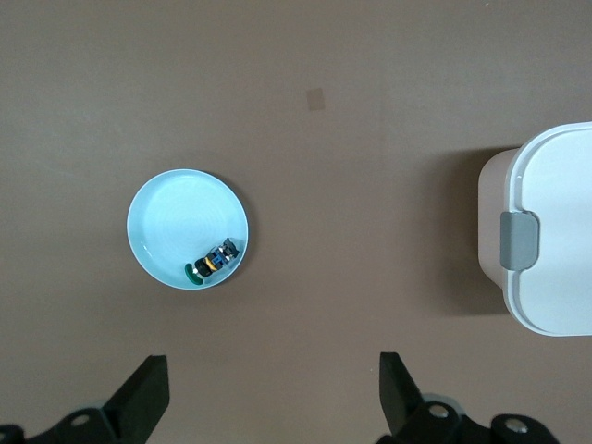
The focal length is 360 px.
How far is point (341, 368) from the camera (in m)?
0.582
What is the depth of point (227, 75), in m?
0.514
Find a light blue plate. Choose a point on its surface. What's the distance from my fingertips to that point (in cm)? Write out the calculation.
Where the fingertips would meet: pixel (276, 361), depth: about 16.4 cm
Light blue plate: pixel (183, 213), depth: about 55.0 cm
Ahead = object depth - fingertip depth = 55.0 - 16.4 = 38.6 cm
Right of the fingertips: about -16.7 cm
Down from the fingertips: about -8.2 cm
Distance = sqrt(ahead^2 + right^2 + down^2) = sqrt(38.6^2 + (-16.7)^2 + (-8.2)^2) = 42.8 cm
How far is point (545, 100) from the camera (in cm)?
49.9
